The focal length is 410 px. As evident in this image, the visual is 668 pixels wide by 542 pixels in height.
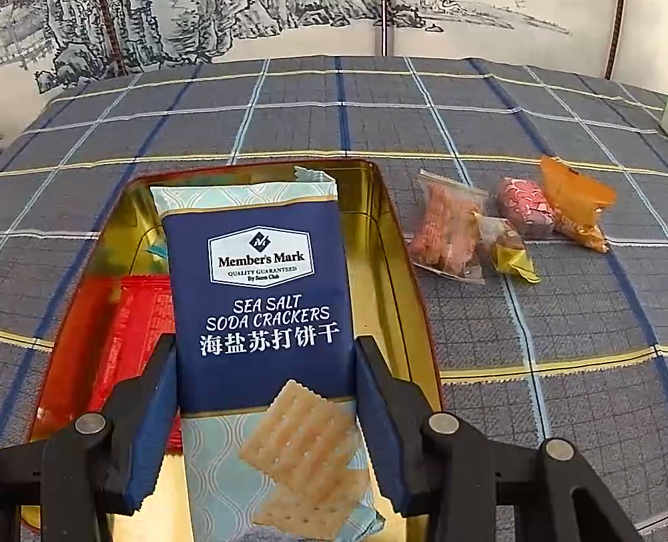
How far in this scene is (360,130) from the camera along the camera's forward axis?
15.57 inches

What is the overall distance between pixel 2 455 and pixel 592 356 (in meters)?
0.284

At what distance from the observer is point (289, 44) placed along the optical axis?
2.131ft

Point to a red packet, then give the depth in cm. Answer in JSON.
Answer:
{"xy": [118, 335], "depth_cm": 21.0}

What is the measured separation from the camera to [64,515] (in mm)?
47

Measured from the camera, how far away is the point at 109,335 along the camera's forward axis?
0.698 feet

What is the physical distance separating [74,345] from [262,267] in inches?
5.43

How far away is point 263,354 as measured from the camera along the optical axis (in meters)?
0.108

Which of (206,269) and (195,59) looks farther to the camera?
(195,59)

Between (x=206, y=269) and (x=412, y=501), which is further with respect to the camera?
(x=206, y=269)

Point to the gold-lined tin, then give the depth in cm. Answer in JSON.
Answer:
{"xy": [412, 268], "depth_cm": 20.4}

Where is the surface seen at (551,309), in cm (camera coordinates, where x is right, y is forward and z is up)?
(14.6, 24.6, -2.8)

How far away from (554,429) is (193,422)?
19.0 centimetres

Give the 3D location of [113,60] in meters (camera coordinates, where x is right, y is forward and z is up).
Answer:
(-0.402, 0.614, 0.395)

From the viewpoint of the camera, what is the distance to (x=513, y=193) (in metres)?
0.290

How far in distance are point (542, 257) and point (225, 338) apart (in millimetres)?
253

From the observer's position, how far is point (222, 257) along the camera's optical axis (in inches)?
4.33

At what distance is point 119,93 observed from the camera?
0.503 metres

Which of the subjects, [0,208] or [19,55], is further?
[19,55]
